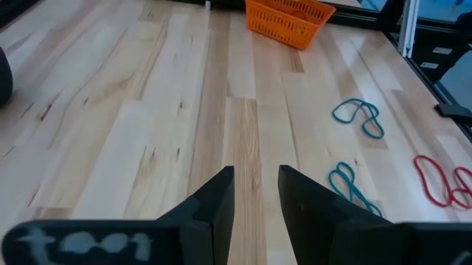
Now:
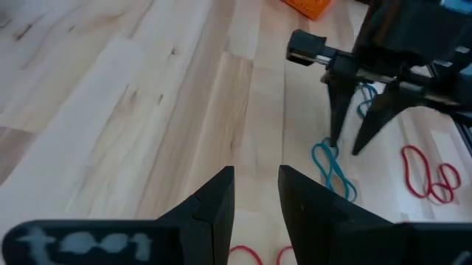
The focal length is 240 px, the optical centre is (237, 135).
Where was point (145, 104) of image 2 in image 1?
[165, 161]
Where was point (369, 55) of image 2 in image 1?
moved
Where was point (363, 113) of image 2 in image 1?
[369, 131]
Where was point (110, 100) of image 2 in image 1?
[132, 163]
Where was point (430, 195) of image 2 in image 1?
[452, 202]
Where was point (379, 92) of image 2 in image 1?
[378, 107]
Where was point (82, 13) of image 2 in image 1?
[93, 84]
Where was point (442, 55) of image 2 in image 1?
moved
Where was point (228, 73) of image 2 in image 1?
[235, 116]
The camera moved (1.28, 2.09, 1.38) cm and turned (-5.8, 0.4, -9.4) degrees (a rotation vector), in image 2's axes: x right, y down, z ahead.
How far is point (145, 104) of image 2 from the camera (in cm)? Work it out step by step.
Match in image 1: (165, 161)
Lens distortion: small
With the camera's turn undone = (165, 161) rotated by (5.8, -0.4, 9.4) degrees = (162, 125)
Disparity in y = 125 - 104 = 21 px
Pixels from centre = 125 - 135 = -10 px
Depth = (focal length * move down - pixels from centre * move ahead) / disparity = (240 * 2.09 - (-10) * 1.38) / 21 = (501.6 - (-13.8)) / 21 = 515.4 / 21 = 24.5 cm
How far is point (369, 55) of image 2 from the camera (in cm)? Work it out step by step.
Match in image 1: it moved, so can't triangulate
Depth by eye ~ 21.6 cm
